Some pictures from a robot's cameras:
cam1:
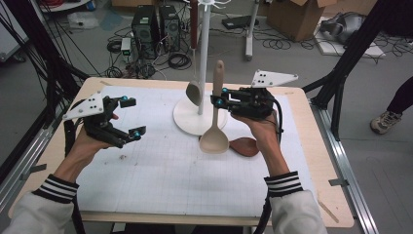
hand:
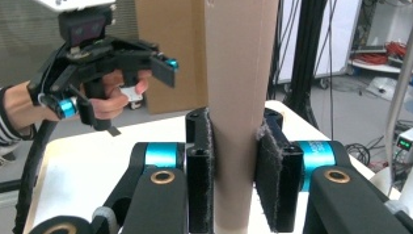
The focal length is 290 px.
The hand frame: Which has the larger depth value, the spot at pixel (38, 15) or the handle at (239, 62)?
spot at pixel (38, 15)
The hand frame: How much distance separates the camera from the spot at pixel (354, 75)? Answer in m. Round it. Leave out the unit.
2.6
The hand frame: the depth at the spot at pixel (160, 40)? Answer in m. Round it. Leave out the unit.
1.8
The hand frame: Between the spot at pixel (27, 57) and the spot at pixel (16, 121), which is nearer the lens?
spot at pixel (16, 121)
